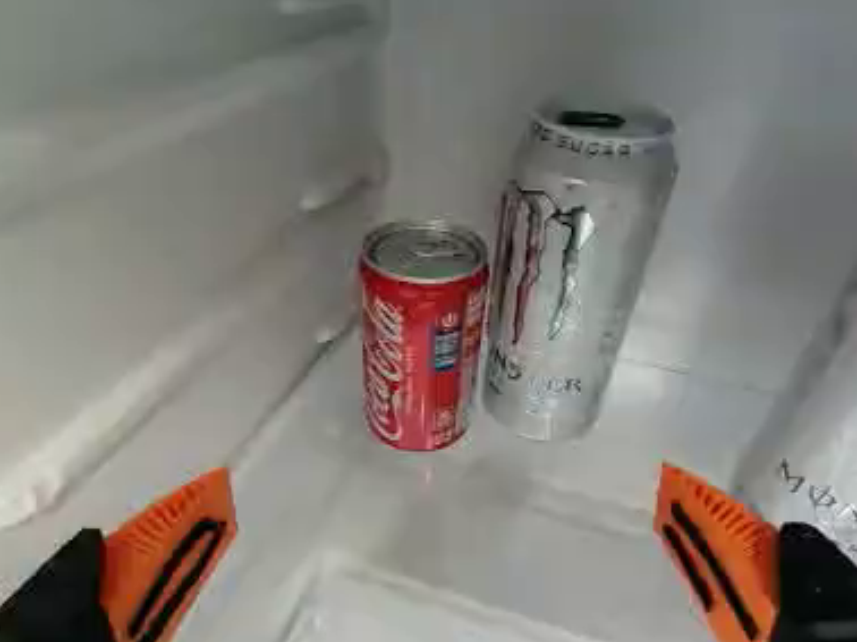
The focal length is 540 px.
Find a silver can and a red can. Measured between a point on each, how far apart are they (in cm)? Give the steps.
Silver can: at (583, 275), depth ≈ 21.8 cm
Red can: at (422, 341), depth ≈ 22.2 cm
Offset across the image ≈ 7.0 cm
Depth offset = 22.2 − 21.8 = 0.4 cm
Straight-line distance = √(offset across the image² + depth offset²) = √(7.0² + 0.4²) = 7.0 cm
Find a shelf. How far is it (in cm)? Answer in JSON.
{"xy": [440, 634], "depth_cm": 36.8}
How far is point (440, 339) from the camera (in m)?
0.22
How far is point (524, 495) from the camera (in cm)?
43.2
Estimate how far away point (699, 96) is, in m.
0.26
